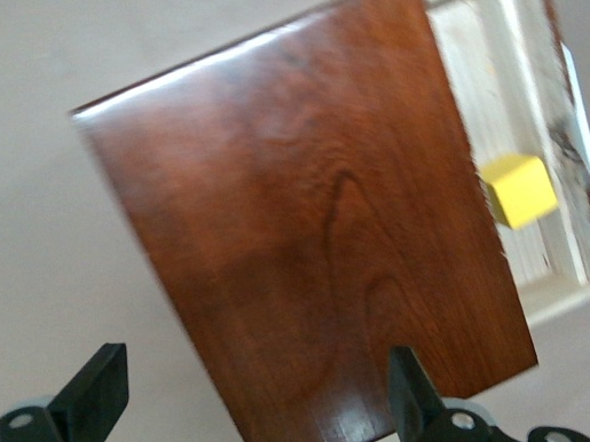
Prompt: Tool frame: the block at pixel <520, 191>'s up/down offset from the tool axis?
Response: Up by 0.038 m

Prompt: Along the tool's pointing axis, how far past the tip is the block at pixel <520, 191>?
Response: 0.240 m

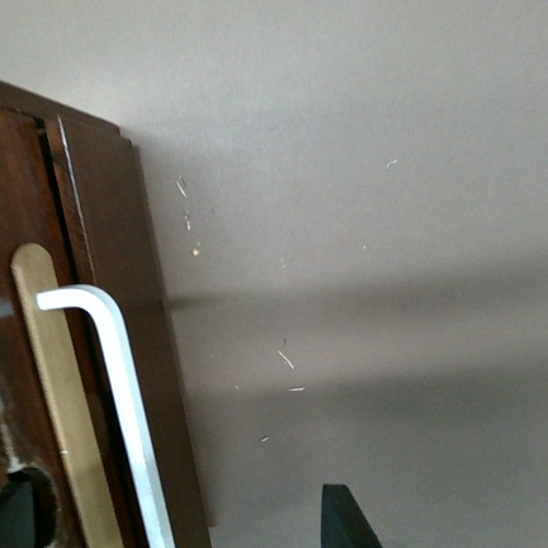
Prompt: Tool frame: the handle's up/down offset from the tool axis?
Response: Up by 0.063 m

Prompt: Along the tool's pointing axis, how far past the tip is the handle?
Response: 0.041 m

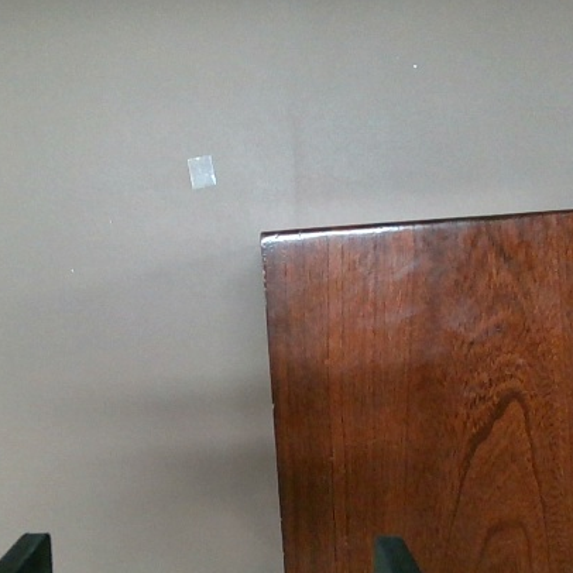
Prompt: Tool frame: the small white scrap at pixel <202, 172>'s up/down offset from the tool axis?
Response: Up by 0.196 m

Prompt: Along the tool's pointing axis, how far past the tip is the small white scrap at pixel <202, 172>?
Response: 0.397 m

